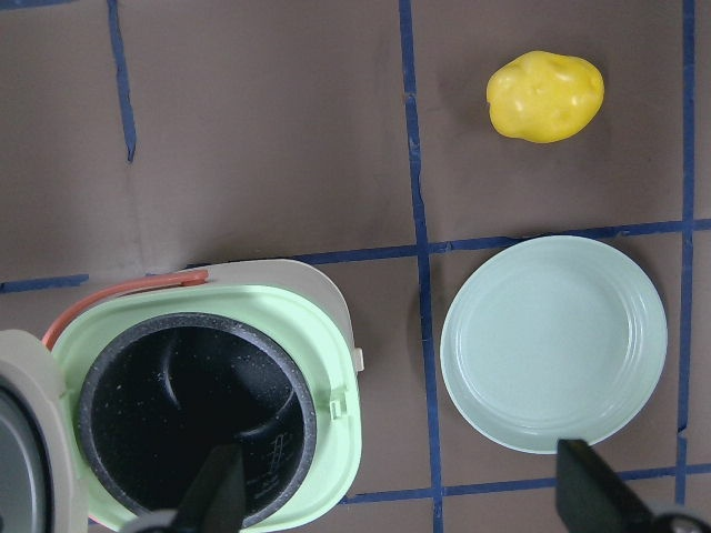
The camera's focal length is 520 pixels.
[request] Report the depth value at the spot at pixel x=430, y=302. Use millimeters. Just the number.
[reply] 459
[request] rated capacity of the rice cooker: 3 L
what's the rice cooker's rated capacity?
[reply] The rice cooker's rated capacity is 3 L.
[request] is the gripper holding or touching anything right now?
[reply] No, the gripper doesn't appear to be holding anything.
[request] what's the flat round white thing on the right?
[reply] A white plate.
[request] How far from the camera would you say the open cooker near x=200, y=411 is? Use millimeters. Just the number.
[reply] 389
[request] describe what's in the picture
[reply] An open rice cooker with a dark inner pot, a white plate and a shiny yellow object sit on a brown surface marked with blue tape lines, with black gripper fingers at the bottom edge.
